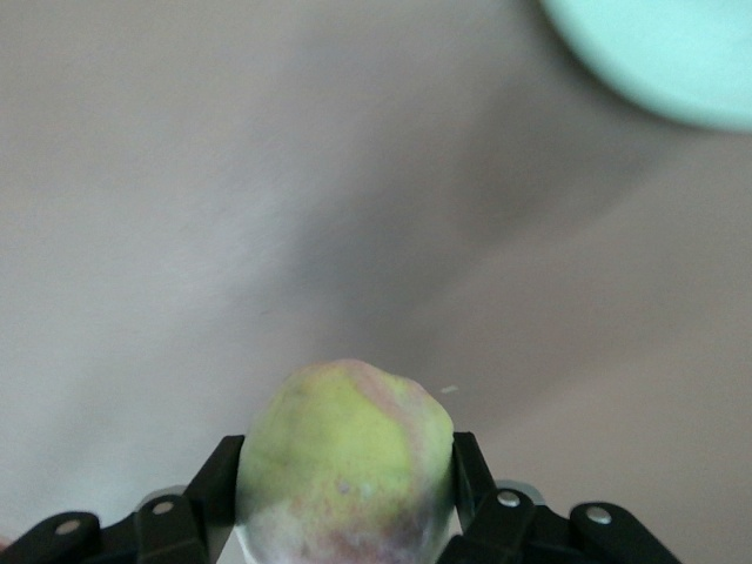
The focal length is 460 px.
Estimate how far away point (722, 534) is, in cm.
35.5
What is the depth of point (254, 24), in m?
0.215
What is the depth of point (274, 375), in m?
0.349
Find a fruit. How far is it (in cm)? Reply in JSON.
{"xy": [346, 467], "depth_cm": 11.7}
